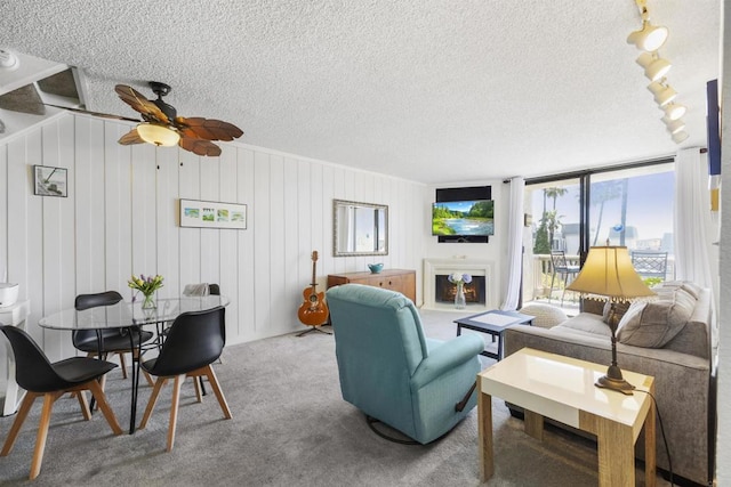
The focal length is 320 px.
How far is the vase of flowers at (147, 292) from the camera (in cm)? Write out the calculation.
Endpoints: (127, 284), (163, 284)
True size ~ 27.5 cm
Size in pixels = 163 - 127 = 36 px
Depth = focal length * true size / size in pixels = 320 * 27.5 / 36 = 244.4 cm
